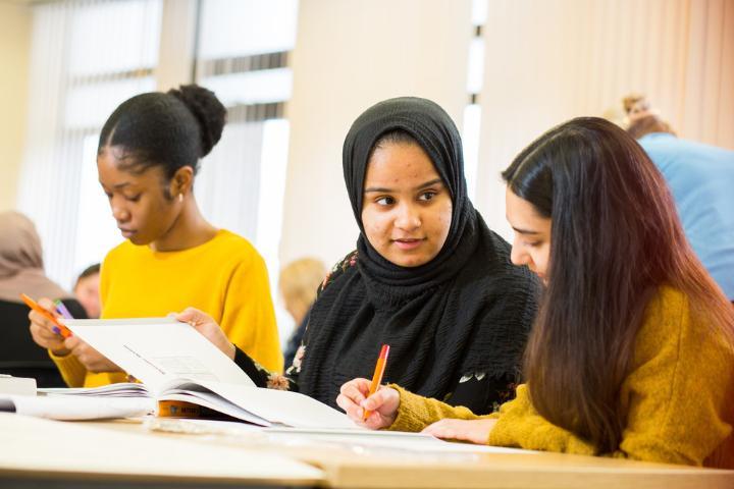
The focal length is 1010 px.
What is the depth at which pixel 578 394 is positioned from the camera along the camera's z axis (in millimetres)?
1268

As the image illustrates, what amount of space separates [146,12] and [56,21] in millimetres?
993

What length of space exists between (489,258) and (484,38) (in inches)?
145

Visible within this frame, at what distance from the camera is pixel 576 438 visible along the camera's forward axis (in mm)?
1297

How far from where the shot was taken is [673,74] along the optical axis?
479cm

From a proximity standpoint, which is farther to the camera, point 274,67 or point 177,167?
point 274,67

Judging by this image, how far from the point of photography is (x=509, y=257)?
1.91 meters

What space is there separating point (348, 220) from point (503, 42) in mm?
1345

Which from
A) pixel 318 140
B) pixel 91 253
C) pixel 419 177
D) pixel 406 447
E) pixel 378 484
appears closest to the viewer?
pixel 378 484

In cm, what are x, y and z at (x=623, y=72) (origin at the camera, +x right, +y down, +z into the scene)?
(124, -83, 489)

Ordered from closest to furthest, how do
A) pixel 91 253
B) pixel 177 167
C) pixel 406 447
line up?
pixel 406 447 → pixel 177 167 → pixel 91 253

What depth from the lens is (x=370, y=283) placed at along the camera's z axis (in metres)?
1.98

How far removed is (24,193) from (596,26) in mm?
4772

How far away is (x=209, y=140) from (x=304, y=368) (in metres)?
0.75

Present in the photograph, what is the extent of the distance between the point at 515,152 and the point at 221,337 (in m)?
3.48

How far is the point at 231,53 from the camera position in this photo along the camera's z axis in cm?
686

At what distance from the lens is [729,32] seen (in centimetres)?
467

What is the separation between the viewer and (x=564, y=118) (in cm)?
507

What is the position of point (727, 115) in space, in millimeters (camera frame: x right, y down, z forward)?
(1640, -587, 4598)

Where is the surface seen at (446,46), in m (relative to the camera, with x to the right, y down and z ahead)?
(0.43, -1.08, 5.53)

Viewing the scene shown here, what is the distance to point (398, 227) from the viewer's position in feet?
6.07

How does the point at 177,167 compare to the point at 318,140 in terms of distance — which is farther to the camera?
the point at 318,140

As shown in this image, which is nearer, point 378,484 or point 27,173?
point 378,484
